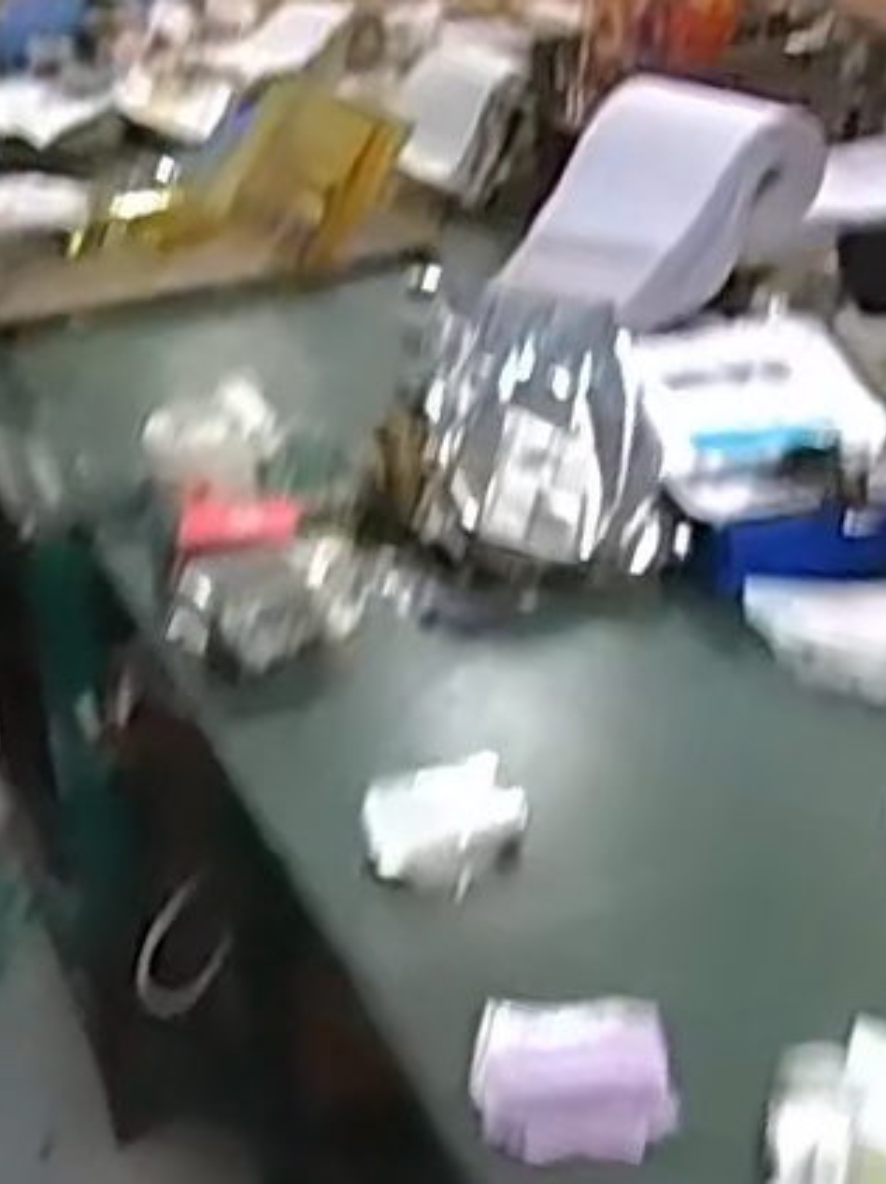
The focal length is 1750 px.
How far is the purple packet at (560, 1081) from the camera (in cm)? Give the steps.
Endpoints: (467, 1088), (675, 1089)
Real size ≈ 11.5 cm
Size in the image = √((675 − 467)² + (1089 − 1088)²) = 208 px
Distance = focal length × real size ÷ size in the image = 1750 × 11.5 ÷ 208 = 96.8 cm
